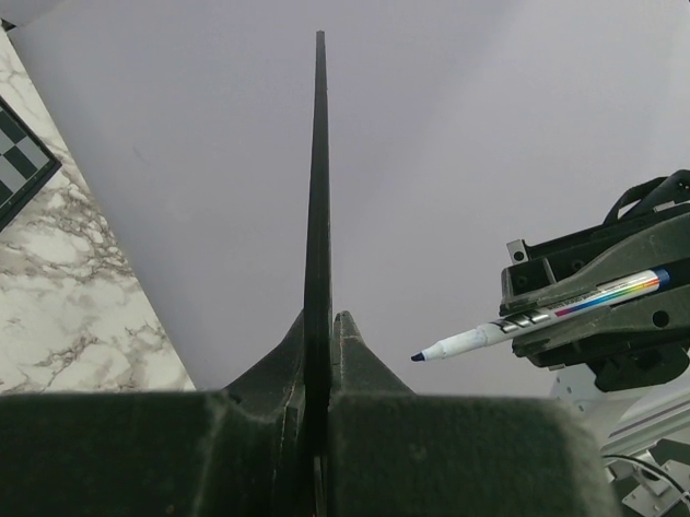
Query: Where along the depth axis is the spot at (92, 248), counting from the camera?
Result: 60.0 centimeters
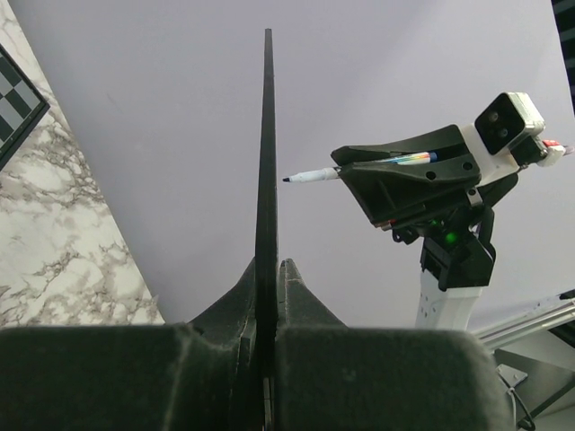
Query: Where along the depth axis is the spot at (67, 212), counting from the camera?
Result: 54.7 centimeters
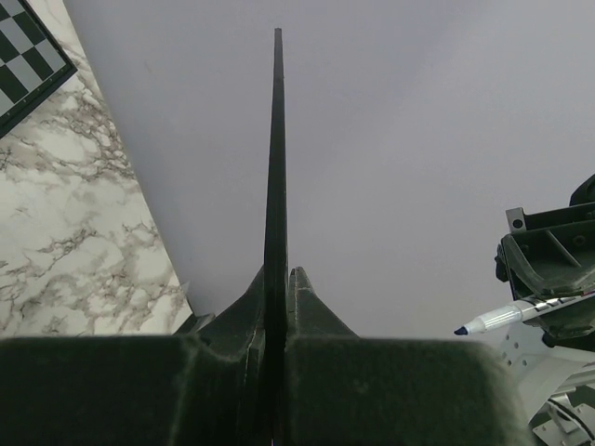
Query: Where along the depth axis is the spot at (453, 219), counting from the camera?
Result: 64.6 centimeters
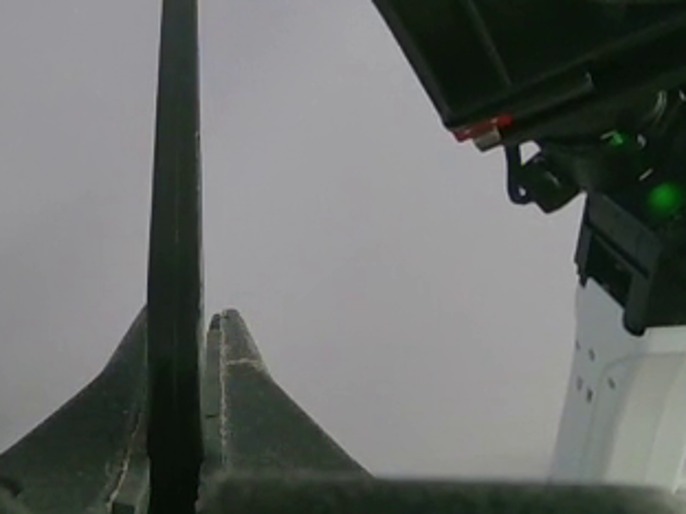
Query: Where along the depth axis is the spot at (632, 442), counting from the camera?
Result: 45.8 centimeters
